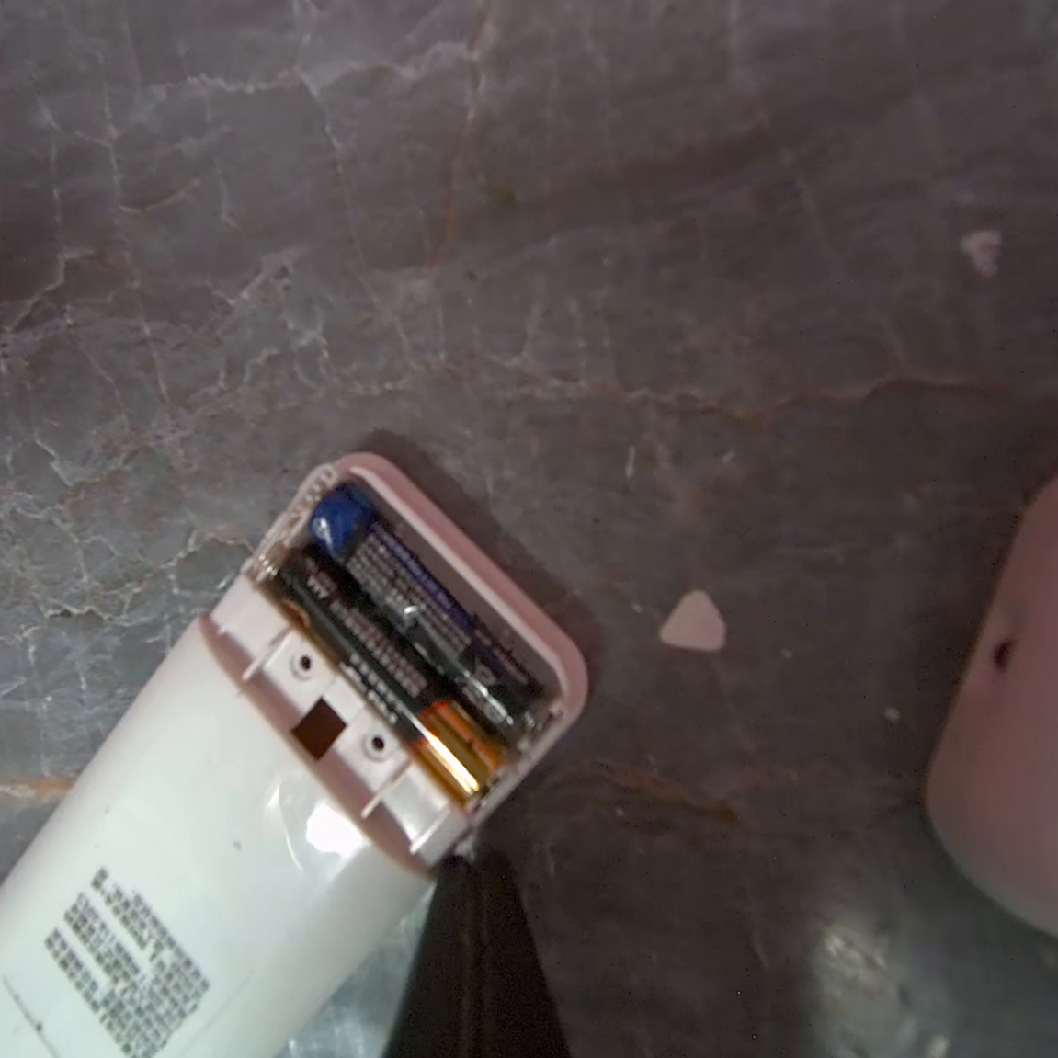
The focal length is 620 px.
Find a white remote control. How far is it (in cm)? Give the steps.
Position in the image: (185, 860)
Endpoints: (116, 725), (382, 937)
Span in pixels = √((382 − 116)² + (937 − 725)²) = 340 px
Actual span ≈ 5.3 cm
Distance = focal length × actual span ÷ span in pixels = 620 × 5.3 ÷ 340 = 9.7 cm
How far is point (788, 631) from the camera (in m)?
0.088
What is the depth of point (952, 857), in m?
0.079
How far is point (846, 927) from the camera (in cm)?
8.7
